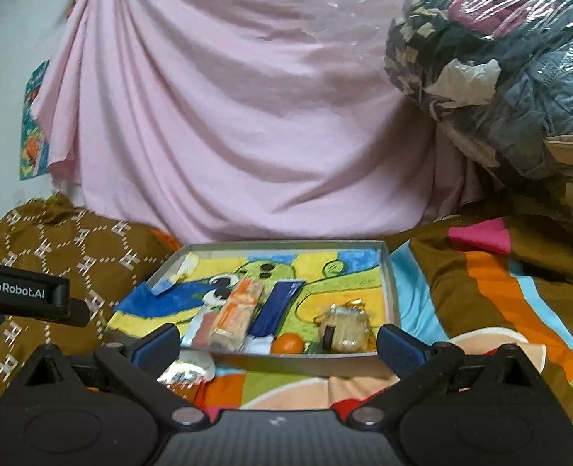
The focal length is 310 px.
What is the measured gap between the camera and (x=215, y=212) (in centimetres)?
56.2

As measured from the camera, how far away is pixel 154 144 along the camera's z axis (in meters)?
0.578

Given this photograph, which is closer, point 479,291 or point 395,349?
point 395,349

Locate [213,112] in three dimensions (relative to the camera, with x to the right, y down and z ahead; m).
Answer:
(-0.145, -0.245, 0.576)

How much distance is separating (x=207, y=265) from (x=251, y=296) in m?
0.188

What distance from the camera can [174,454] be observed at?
40 mm

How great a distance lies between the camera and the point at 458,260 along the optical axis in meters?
0.354

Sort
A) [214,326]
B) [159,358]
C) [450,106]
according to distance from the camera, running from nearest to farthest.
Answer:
[159,358] < [214,326] < [450,106]

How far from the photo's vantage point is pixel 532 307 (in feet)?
0.881

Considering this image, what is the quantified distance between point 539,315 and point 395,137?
42.4 cm

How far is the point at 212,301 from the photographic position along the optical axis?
0.431m

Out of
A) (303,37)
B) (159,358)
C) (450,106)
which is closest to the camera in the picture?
(159,358)

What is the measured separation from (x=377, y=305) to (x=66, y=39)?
950 mm

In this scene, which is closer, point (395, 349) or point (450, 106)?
point (395, 349)

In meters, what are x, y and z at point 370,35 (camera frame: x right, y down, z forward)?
(0.171, -0.399, 0.511)

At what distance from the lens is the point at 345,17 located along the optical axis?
1.616 ft

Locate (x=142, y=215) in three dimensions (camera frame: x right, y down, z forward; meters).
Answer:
(-0.292, -0.038, 0.576)

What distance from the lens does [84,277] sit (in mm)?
369

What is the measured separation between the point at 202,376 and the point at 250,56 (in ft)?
1.916

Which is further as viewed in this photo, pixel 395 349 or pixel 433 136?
pixel 433 136

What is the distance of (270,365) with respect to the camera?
0.288 m

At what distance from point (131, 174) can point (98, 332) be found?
0.349m

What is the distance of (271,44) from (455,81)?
1.357 feet
